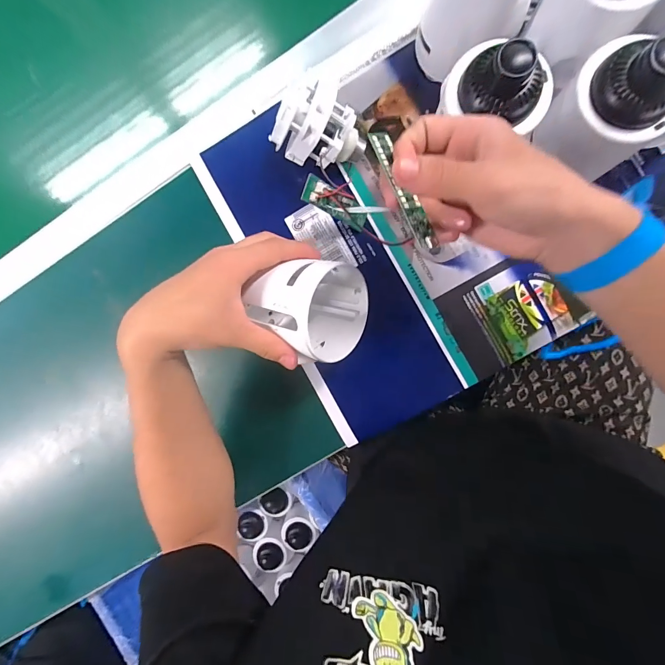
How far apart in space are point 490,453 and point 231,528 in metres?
0.268

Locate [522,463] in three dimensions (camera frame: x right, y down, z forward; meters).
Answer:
(0.177, 0.122, 0.316)

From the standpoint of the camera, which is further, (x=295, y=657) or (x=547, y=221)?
(x=295, y=657)

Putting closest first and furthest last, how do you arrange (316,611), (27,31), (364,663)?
(364,663), (316,611), (27,31)

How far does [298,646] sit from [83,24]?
0.918 m

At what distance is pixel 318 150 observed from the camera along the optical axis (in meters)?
0.315

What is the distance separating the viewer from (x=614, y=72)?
22.3 cm

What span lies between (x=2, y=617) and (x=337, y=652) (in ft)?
1.541

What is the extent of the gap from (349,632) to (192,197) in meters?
0.404

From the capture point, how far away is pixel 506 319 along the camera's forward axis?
0.336m

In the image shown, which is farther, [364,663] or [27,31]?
[27,31]

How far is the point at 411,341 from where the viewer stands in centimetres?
34.9

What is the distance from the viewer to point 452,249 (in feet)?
1.103

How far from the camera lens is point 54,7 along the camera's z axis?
0.543m

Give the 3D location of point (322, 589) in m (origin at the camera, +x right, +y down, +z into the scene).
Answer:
(-0.007, 0.189, 0.249)

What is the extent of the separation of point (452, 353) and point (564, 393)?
19.4 cm

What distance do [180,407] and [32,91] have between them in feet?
2.456

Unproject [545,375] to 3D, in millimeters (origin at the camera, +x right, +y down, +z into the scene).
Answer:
(276, 55, 439)

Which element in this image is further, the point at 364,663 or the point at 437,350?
the point at 437,350

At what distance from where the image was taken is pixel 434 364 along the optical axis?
1.128 ft

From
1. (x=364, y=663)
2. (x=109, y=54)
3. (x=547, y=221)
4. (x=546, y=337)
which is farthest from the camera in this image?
(x=109, y=54)

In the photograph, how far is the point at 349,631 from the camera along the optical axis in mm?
221

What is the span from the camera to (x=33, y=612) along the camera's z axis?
15.65 inches
